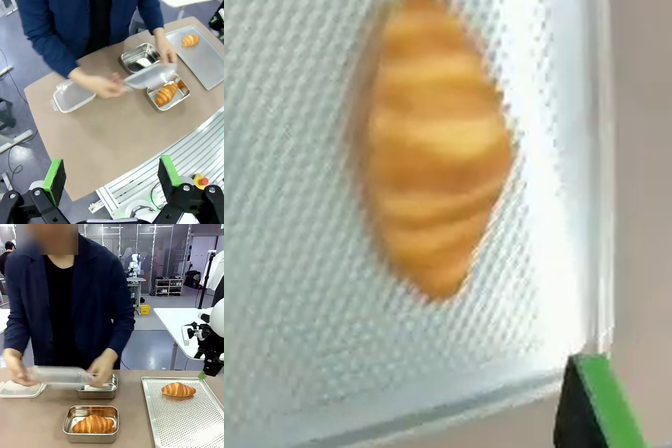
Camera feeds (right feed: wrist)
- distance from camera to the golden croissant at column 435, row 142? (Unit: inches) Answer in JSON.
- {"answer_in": 12.5}
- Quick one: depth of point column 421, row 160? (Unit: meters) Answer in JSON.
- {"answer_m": 0.320}
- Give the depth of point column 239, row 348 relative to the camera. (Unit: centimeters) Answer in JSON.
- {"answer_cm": 35.0}
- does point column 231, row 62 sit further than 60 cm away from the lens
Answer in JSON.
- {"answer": false}
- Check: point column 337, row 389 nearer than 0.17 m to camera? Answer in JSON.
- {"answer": false}
